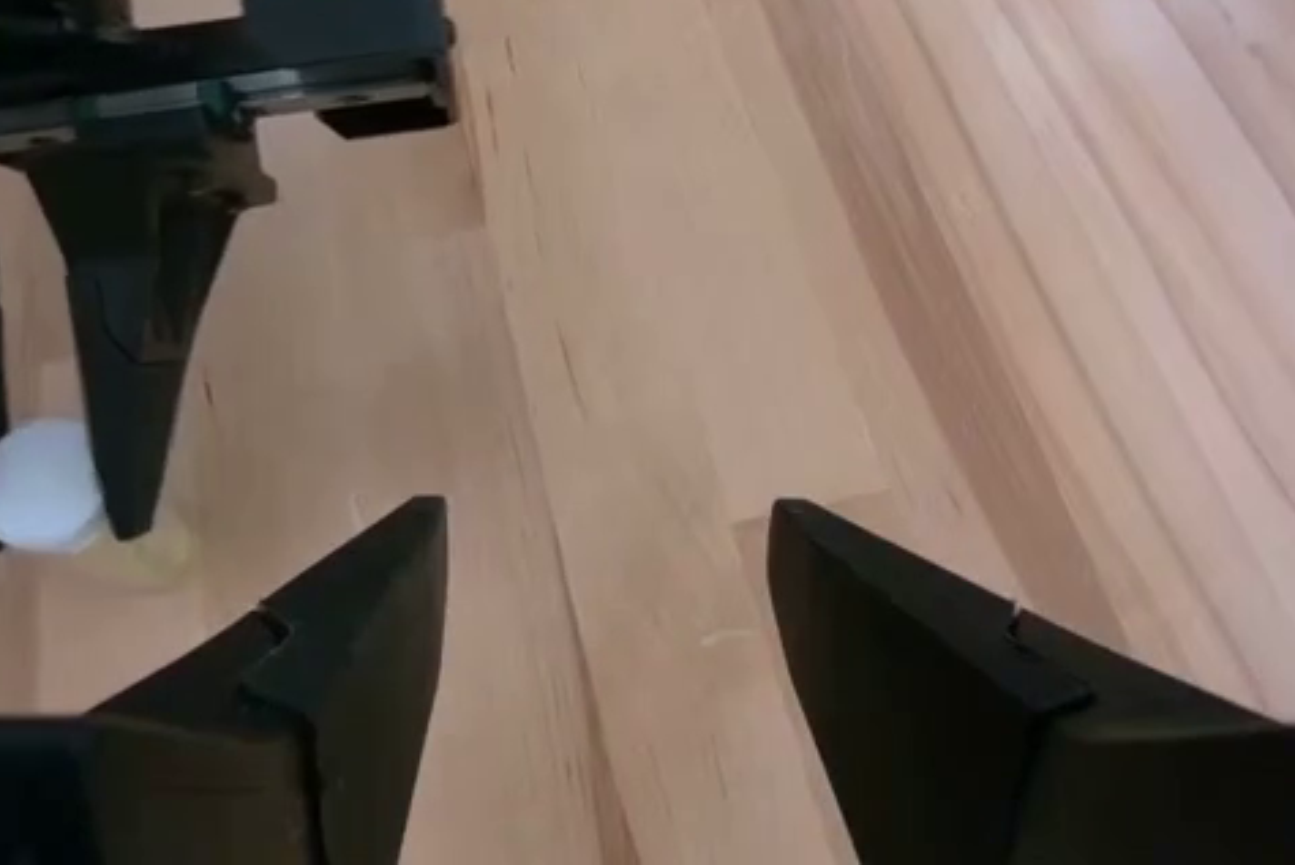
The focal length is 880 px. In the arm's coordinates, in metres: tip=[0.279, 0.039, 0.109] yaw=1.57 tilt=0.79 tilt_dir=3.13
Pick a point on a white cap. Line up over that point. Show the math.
White cap: at (36, 487)
Going straight down, the gripper lands at: (576, 658)
Error right in the picture ~ -0.111 m
Error up in the picture ~ 0.024 m
Picture right, in the arm's axes = (cos(yaw), sin(yaw)) = (cos(1.57), sin(1.57)) = (0.001, 1.000)
Picture up, in the arm's axes = (-sin(yaw), cos(yaw)) = (-1.000, 0.001)
Move = error right * picture right + error up * picture up = -0.111 * (0.001, 1.000) + 0.024 * (-1.000, 0.001) = (-0.024, -0.111) m
Target = tip + move = (0.279, 0.039) + (-0.024, -0.111) = (0.255, -0.072) m
Distance to move = sqrt((-0.024)**2 + (-0.111)**2) = 0.114 m
Already lined up (within 0.02 m)? 0.114 >= 0.02, so no
